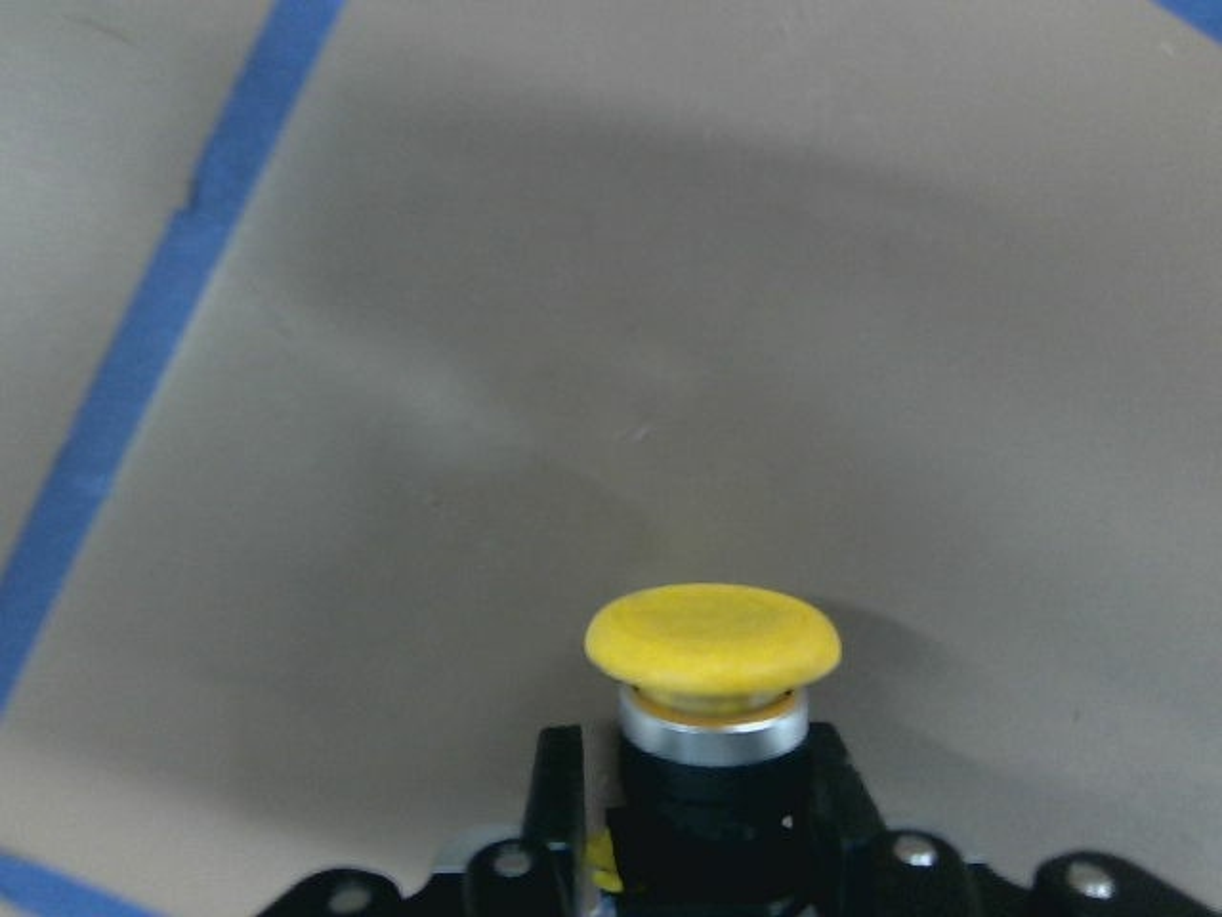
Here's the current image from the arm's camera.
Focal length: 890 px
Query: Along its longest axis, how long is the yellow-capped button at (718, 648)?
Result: 3.9 cm.
